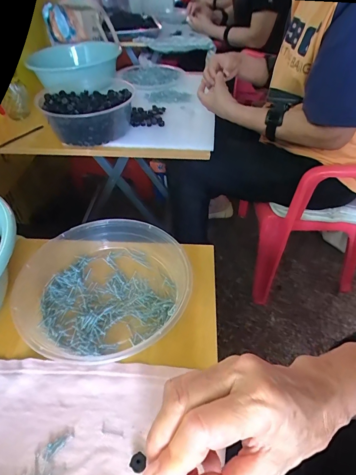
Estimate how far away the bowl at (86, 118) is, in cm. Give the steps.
Edge pixels: (35, 104), (133, 89)
Real size ≈ 24.5 cm
Size in pixels = √((133 - 35)² + (104 - 89)²) = 99 px
Focal length ≈ 310 px
Depth = focal length · real size / size in pixels = 310 · 24.5 / 99 = 76.7 cm
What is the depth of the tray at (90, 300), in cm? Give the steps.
Edge pixels: (11, 290), (190, 290)
Real size ≈ 22.5 cm
Size in pixels = 190 - 11 = 179 px
Depth = focal length · real size / size in pixels = 310 · 22.5 / 179 = 39.0 cm
